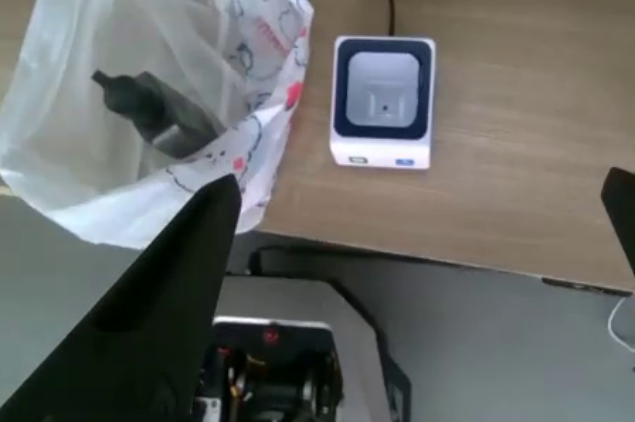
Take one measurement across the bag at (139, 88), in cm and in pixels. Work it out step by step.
Actual size ≈ 25.8 cm
Edges: (20, 53), (288, 132)
Apparent size = √((288 − 20)² + (132 − 53)²) = 279 px
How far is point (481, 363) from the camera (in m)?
1.162
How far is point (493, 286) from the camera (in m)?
1.181
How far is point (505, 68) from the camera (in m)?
0.475
